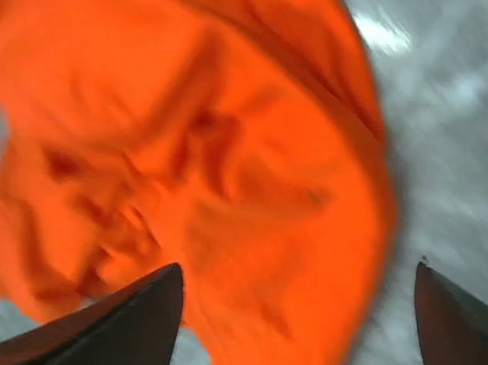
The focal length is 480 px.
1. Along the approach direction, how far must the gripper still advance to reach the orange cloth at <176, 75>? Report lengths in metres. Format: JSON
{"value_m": 0.119}
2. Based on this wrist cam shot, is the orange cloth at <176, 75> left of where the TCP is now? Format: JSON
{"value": true}
